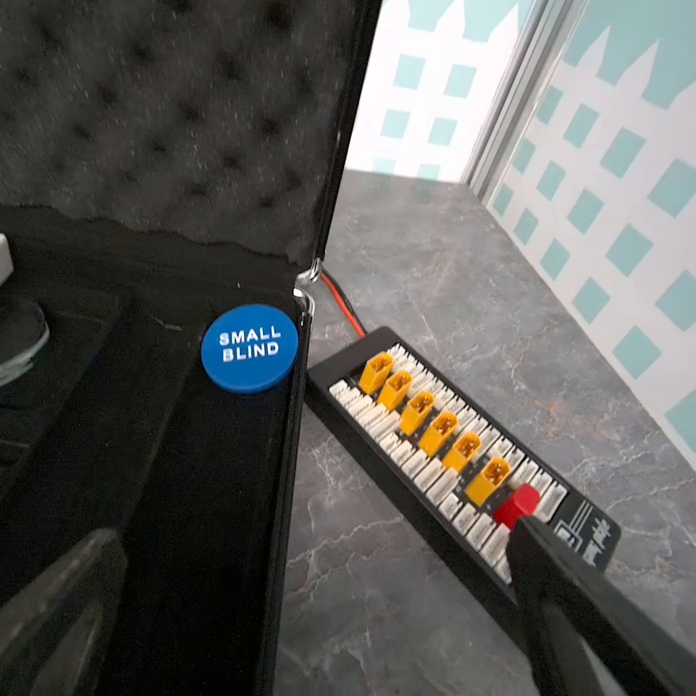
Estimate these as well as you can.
<question>How should I move — left/right, up/down — so the gripper aims at the black case near (136, 134) in cm?</question>
<answer>Jog 8.7 cm left and 8.6 cm up.</answer>
<question>Determine if the end effector, advanced 7 cm along its pointing direction, would still be short of the black case near (136, 134).</question>
<answer>Yes.</answer>
